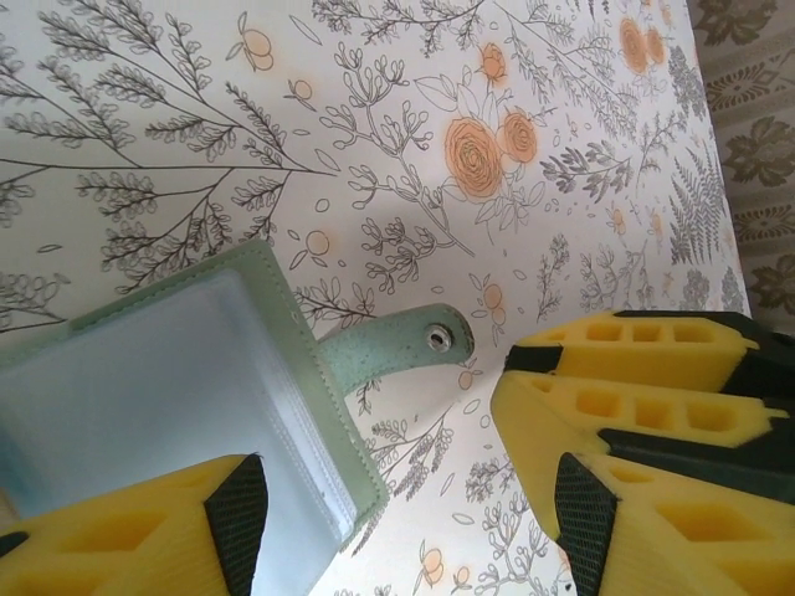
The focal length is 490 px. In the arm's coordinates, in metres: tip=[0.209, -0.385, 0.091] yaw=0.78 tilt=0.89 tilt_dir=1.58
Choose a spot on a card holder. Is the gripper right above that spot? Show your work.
Card holder: pixel (203, 366)
Spot straight below the gripper: (266, 439)
Offset right in the picture ≈ -0.019 m
Offset up in the picture ≈ 0.022 m
Picture right, in the arm's axes = (cos(yaw), sin(yaw)) = (cos(0.78), sin(0.78)) = (0.711, 0.703)
Picture up, in the arm's axes = (-sin(yaw), cos(yaw)) = (-0.703, 0.711)
Move = offset right × picture right + offset up × picture up = -0.019 × (0.711, 0.703) + 0.022 × (-0.703, 0.711) = (-0.029, 0.002) m
New position = tip + move = (0.209, -0.385) + (-0.029, 0.002) = (0.180, -0.383) m
Length of the move = √((-0.029)² + 0.002²) = 0.029 m
Lined up (within 0.02 m)? 0.029 ≥ 0.02, so no
